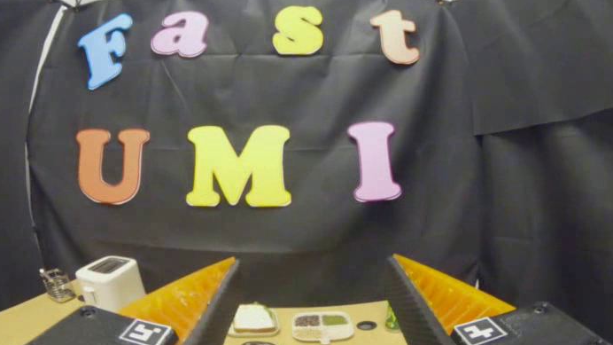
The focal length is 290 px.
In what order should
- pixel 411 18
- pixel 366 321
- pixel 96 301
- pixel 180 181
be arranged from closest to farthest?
pixel 96 301
pixel 366 321
pixel 180 181
pixel 411 18

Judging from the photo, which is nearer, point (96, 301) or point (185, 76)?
point (96, 301)

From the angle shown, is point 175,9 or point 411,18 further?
point 411,18

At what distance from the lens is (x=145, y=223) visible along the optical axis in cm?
86.3

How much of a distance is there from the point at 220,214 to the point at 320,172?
38.0 centimetres

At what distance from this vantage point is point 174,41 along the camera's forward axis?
0.91 metres

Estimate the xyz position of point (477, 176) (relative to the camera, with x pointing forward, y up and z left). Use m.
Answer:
(0.962, -0.027, -0.660)

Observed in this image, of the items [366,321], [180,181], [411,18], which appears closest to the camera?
[366,321]

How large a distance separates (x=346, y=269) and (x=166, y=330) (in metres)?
0.97

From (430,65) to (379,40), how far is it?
0.786ft

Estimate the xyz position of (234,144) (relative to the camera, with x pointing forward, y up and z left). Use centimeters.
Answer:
(95.5, 10.9, 25.0)

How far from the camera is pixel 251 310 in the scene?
2.380 ft

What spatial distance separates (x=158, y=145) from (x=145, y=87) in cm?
25.6

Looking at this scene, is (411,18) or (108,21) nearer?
(108,21)

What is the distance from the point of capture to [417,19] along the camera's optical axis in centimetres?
102.6

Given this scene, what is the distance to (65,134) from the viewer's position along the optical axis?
75.0cm

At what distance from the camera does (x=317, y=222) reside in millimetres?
959

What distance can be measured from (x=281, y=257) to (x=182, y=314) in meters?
0.90

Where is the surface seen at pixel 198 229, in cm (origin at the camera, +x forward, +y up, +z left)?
(91.1, -22.5, 36.8)

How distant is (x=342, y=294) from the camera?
0.95 metres

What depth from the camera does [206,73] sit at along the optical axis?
95.6 centimetres

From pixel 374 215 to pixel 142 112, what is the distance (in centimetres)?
93.4

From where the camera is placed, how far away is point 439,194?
0.97 meters
